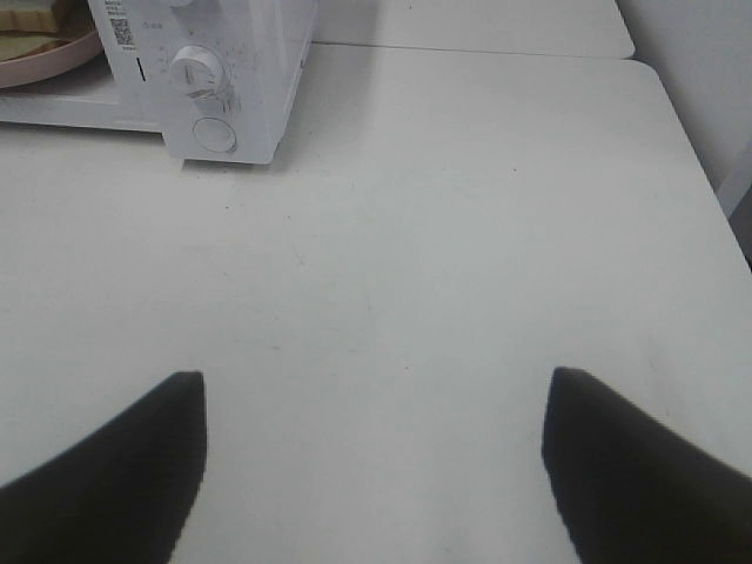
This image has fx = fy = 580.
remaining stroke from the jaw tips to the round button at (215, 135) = 16 inches
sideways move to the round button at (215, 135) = left 5 inches
